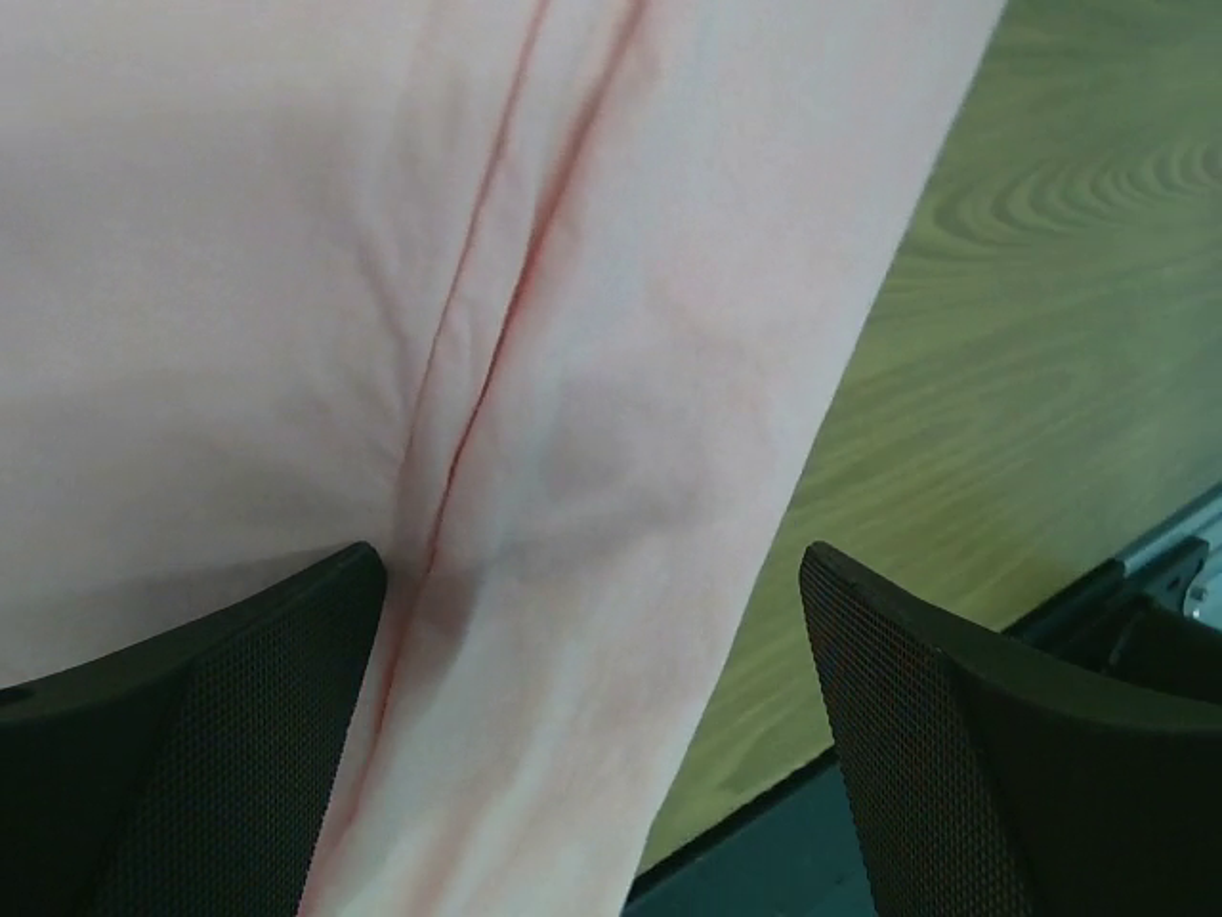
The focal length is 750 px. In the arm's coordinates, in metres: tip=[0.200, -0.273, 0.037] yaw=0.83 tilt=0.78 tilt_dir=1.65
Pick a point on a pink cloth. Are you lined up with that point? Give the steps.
Pink cloth: pixel (485, 287)
Going straight down, the gripper lands at: (523, 520)
Offset right in the picture: about -0.005 m
Offset up in the picture: about 0.052 m
Picture right, in the arm's axes = (cos(yaw), sin(yaw)) = (cos(0.83), sin(0.83)) = (0.675, 0.738)
Picture up, in the arm's axes = (-sin(yaw), cos(yaw)) = (-0.738, 0.675)
Move = offset right * picture right + offset up * picture up = -0.005 * (0.675, 0.738) + 0.052 * (-0.738, 0.675) = (-0.042, 0.031) m
Target = tip + move = (0.200, -0.273) + (-0.042, 0.031) = (0.158, -0.242) m
Distance to move = sqrt((-0.042)^2 + 0.031^2) = 0.052 m
Lined up (within 0.02 m)? 0.052 >= 0.02, so no
